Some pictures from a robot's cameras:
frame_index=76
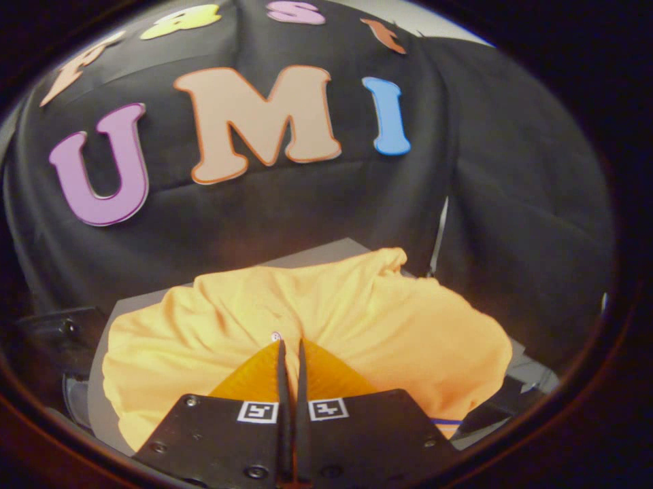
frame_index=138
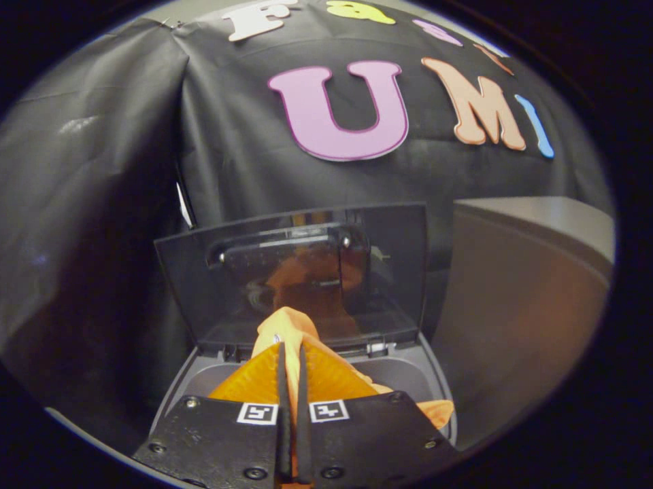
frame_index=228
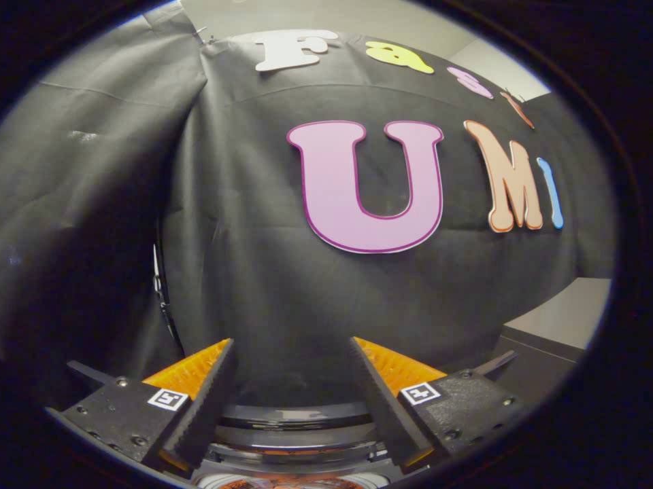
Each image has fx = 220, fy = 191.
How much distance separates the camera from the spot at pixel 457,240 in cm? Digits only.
40
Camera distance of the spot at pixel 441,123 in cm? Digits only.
39
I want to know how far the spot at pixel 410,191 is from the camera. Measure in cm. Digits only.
40
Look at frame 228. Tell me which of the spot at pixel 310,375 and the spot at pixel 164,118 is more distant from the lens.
spot at pixel 310,375
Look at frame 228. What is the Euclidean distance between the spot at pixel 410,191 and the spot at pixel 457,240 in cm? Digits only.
15
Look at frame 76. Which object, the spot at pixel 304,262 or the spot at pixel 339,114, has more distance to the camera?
spot at pixel 339,114
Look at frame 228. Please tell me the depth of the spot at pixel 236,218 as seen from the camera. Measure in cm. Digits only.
40
